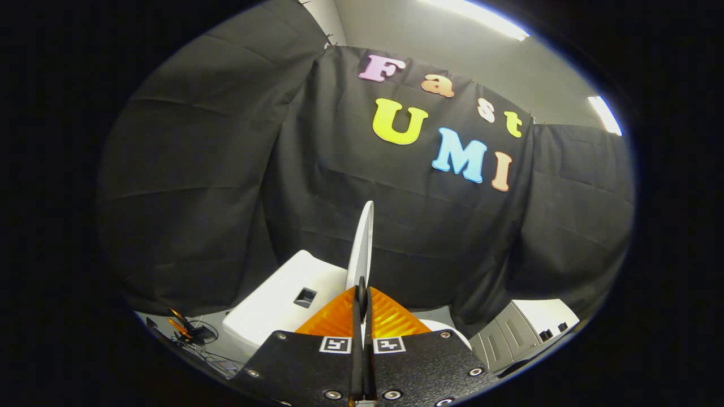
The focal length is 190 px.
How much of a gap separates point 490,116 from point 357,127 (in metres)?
1.057

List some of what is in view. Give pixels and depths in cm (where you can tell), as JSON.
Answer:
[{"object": "booth wall", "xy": [226, 169], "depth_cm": 62.8}, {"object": "grey cabinet", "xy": [520, 330]}, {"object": "floor", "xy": [219, 320]}]

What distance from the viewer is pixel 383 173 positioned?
1.009 m

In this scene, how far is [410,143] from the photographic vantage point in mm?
1006

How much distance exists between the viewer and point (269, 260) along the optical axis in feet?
3.408

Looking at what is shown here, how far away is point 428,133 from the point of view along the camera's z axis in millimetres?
1005

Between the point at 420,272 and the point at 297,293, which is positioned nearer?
the point at 297,293

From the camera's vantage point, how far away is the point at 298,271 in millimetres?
409

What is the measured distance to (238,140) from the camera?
0.637 m

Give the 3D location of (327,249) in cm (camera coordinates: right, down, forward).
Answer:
(-23.0, 26.0, 105.5)

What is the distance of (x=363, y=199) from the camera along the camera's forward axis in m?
1.021

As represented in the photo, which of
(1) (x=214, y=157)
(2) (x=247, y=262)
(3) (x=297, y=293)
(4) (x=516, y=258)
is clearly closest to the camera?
(3) (x=297, y=293)

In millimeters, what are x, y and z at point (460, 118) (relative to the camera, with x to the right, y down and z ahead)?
(641, -731, 1007)

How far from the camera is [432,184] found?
3.372 feet

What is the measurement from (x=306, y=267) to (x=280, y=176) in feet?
2.285

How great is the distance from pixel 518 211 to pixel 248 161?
1754 mm

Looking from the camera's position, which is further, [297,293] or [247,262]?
[247,262]

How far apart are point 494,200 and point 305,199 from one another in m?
1.225
